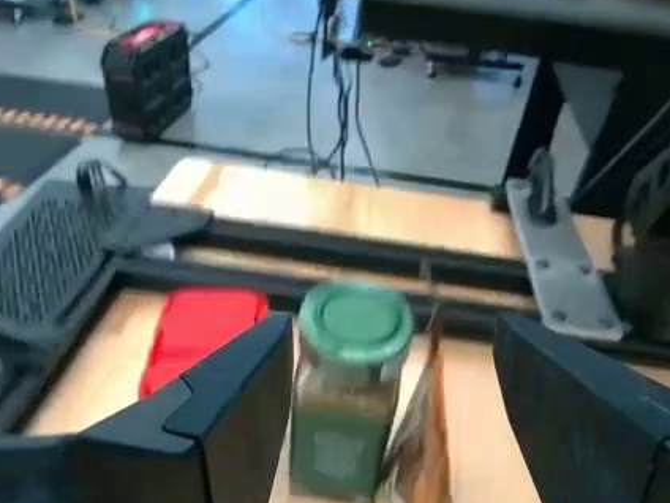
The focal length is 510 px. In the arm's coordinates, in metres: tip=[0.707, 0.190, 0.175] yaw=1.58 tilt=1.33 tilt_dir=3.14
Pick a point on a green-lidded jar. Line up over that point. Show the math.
Green-lidded jar: pixel (350, 389)
Where the gripper would land: below the image
Offset right in the image ≈ -0.005 m
Offset up in the image ≈ 0.051 m
Image right, in the arm's axes = (cos(yaw), sin(yaw)) = (cos(1.58), sin(1.58)) = (-0.009, 1.000)
Image up, in the arm's axes = (-sin(yaw), cos(yaw)) = (-1.000, -0.009)
Move = offset right × image right + offset up × image up = -0.005 × (-0.009, 1.000) + 0.051 × (-1.000, -0.009) = (-0.051, -0.005) m
Target = tip + move = (0.707, 0.190) + (-0.051, -0.005) = (0.656, 0.185) m
Length of the move = √((-0.051)² + (-0.005)²) = 0.051 m
Lined up before moving (within 0.02 m)? 0.051 ≥ 0.02, so no
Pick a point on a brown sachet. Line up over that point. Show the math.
Brown sachet: pixel (425, 437)
Where the gripper would land: below the image
Offset right in the image ≈ 0.023 m
Offset up in the image ≈ 0.036 m
Image right, in the arm's axes = (cos(yaw), sin(yaw)) = (cos(1.58), sin(1.58)) = (-0.009, 1.000)
Image up, in the arm's axes = (-sin(yaw), cos(yaw)) = (-1.000, -0.009)
Move = offset right × image right + offset up × image up = 0.023 × (-0.009, 1.000) + 0.036 × (-1.000, -0.009) = (-0.036, 0.023) m
Target = tip + move = (0.707, 0.190) + (-0.036, 0.023) = (0.671, 0.213) m
Length of the move = √((-0.036)² + 0.023²) = 0.043 m
Lined up before moving (within 0.02 m)? 0.043 ≥ 0.02, so no
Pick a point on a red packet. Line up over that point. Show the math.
Red packet: pixel (204, 339)
Where the gripper would land: below the image
Offset right in the image ≈ -0.065 m
Offset up in the image ≈ 0.075 m
Image right, in the arm's axes = (cos(yaw), sin(yaw)) = (cos(1.58), sin(1.58)) = (-0.009, 1.000)
Image up, in the arm's axes = (-sin(yaw), cos(yaw)) = (-1.000, -0.009)
Move = offset right × image right + offset up × image up = -0.065 × (-0.009, 1.000) + 0.075 × (-1.000, -0.009) = (-0.074, -0.066) m
Target = tip + move = (0.707, 0.190) + (-0.074, -0.066) = (0.633, 0.124) m
Length of the move = √((-0.074)² + (-0.066)²) = 0.099 m
Lined up before moving (within 0.02 m)? 0.099 ≥ 0.02, so no
